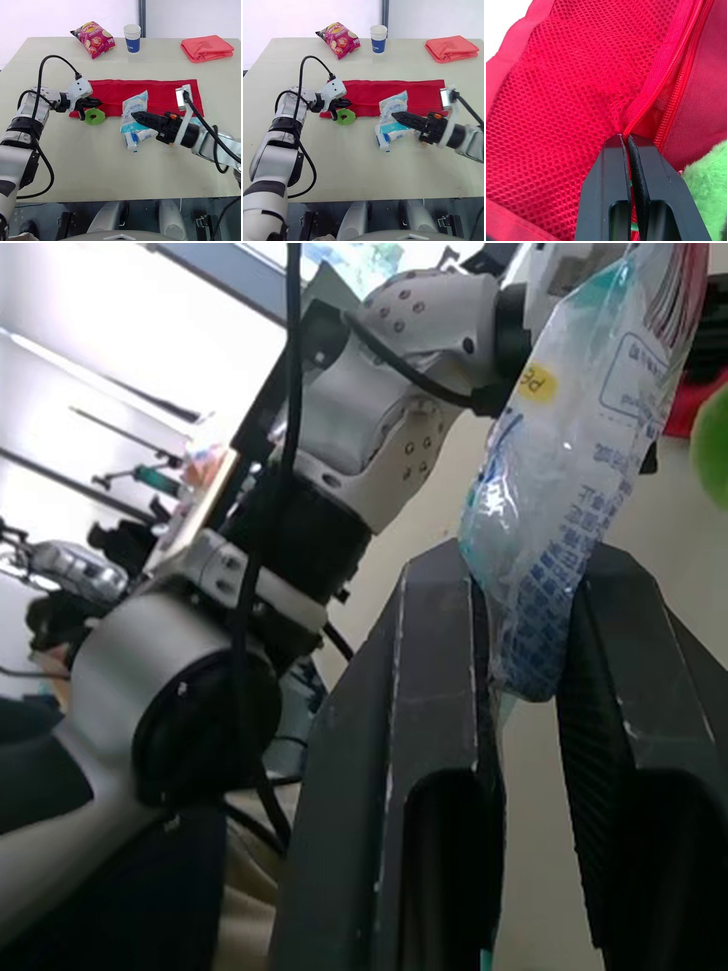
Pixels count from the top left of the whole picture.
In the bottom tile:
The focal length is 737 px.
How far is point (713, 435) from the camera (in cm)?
31.7
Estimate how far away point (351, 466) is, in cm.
32.9
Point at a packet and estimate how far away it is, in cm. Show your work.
Position in the image: (597, 427)
Edge pixels: (532, 352), (671, 409)
Span in pixels = sqrt((671 - 532)^2 + (409 - 352)^2) = 150 px
Physical span ≈ 1.6 cm
Distance from the camera = focal length * physical span / span in pixels = 737 * 1.6 / 150 = 7.9 cm
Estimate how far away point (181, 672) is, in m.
0.292
